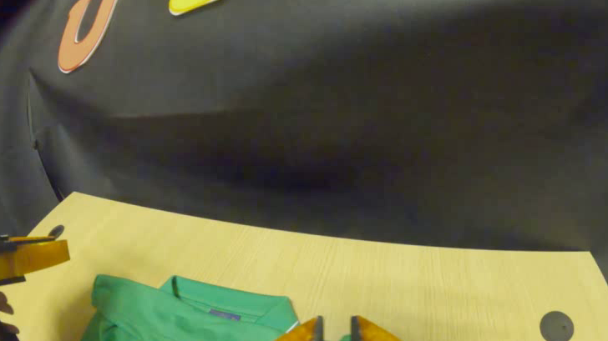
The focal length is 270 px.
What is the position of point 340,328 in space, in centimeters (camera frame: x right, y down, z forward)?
(3.0, 16.7, 20.6)

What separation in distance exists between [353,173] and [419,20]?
206mm

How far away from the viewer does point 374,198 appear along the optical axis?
31.9 cm

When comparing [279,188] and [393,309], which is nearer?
[393,309]

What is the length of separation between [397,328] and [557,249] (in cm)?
29.6

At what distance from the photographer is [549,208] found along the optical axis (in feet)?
0.741

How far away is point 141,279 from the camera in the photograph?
0.269 m

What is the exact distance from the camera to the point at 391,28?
0.657ft

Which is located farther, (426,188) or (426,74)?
(426,188)

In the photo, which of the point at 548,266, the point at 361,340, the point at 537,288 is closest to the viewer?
the point at 361,340

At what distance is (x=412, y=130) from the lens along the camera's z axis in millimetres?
254

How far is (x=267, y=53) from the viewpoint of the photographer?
0.256m

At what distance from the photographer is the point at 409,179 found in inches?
11.32

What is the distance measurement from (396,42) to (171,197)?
1.522ft

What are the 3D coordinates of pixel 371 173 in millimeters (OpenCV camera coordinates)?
(77, 4, 302)

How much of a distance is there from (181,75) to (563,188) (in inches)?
19.94

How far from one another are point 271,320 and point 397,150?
0.775ft

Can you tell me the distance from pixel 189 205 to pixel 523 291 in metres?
0.545

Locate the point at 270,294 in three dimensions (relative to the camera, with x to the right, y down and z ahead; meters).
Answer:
(-0.039, 0.146, 0.251)

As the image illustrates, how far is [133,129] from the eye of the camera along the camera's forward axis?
1.291ft

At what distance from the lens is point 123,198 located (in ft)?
1.856

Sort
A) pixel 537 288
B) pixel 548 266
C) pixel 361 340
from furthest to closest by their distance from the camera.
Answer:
pixel 548 266, pixel 537 288, pixel 361 340

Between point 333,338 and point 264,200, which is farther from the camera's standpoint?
point 264,200
